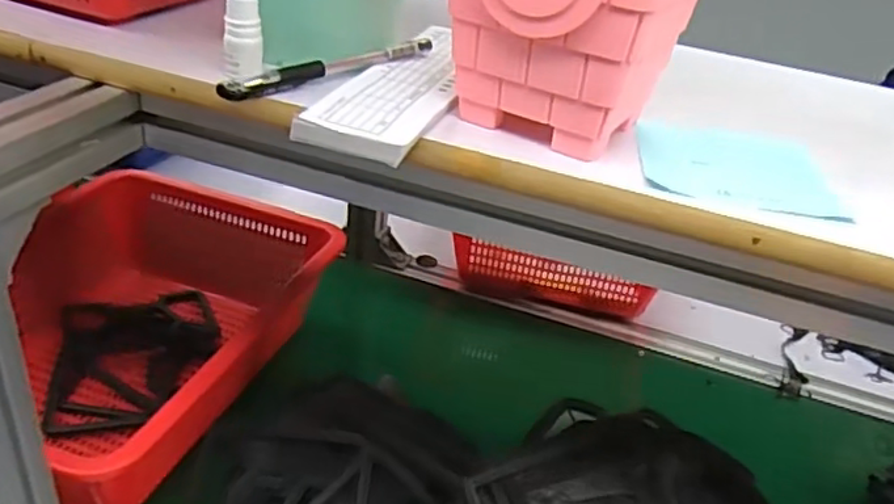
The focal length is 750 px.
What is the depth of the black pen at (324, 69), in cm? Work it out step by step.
Opposite edges: (217, 94), (432, 42)
True size parallel to the image plane ≈ 13.3 cm
Size in pixels = √((432 − 217)² + (94 − 42)²) = 221 px
Depth = focal length × true size / size in pixels = 750 × 13.3 / 221 = 45.1 cm
